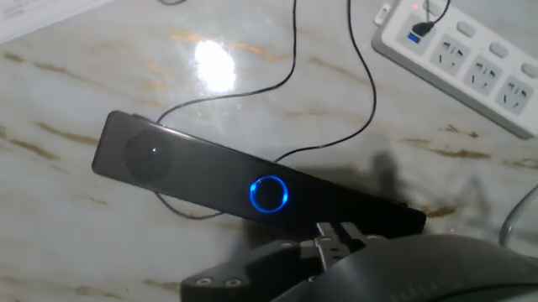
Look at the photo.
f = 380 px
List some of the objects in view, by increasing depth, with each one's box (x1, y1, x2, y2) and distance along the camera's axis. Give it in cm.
black soundbar speaker: [92, 112, 425, 237], 33.9 cm
black usb plug: [412, 22, 435, 37], 38.0 cm
white power strip: [372, 0, 538, 139], 39.2 cm
thin black cable: [499, 185, 538, 247], 44.8 cm

